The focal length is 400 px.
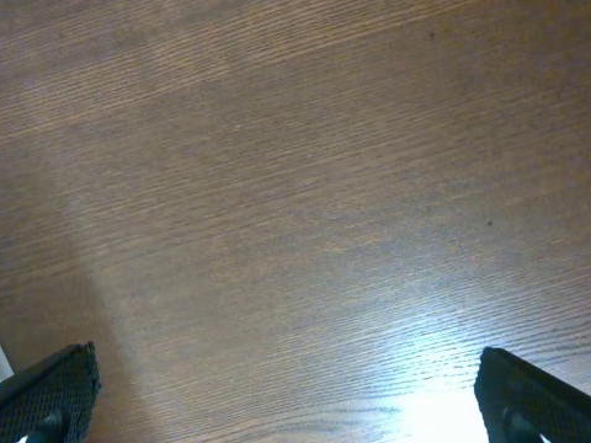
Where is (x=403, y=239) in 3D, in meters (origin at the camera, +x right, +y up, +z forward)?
(0.077, -0.013, 0.289)

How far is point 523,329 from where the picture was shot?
0.978 feet

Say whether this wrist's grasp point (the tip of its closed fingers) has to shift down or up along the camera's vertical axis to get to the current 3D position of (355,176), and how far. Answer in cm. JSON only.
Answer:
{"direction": "up", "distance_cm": 6.6}

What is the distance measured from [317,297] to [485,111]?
0.177m

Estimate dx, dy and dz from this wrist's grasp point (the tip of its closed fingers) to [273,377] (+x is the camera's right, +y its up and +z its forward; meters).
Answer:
(-0.013, -0.082, 0.202)

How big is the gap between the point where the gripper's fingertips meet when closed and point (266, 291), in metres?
0.197

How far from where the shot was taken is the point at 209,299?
0.951ft

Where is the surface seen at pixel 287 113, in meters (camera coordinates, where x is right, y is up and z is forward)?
(-0.006, 0.075, 0.278)

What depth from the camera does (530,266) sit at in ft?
0.963

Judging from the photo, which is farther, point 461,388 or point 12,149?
point 461,388

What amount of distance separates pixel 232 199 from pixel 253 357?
4.63 inches

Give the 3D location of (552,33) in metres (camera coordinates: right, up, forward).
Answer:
(0.177, 0.129, 0.278)

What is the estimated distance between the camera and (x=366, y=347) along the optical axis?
0.297 meters

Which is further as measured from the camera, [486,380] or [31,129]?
[31,129]

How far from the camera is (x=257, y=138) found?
28.0cm

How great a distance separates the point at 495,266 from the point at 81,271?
30.1 centimetres

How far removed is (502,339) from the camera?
299mm

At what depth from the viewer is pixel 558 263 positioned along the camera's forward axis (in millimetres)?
294

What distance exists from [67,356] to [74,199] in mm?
231

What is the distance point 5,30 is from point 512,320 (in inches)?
16.40

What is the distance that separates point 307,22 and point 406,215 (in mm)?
151

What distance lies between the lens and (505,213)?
289 millimetres

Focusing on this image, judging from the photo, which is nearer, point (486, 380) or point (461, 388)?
point (486, 380)

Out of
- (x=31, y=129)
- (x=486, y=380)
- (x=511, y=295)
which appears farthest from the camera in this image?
(x=511, y=295)

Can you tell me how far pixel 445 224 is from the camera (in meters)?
0.289

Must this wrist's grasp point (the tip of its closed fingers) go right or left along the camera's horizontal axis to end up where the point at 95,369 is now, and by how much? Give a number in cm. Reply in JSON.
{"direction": "left", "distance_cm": 4.6}

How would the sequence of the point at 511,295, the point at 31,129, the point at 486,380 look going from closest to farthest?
the point at 486,380 → the point at 31,129 → the point at 511,295
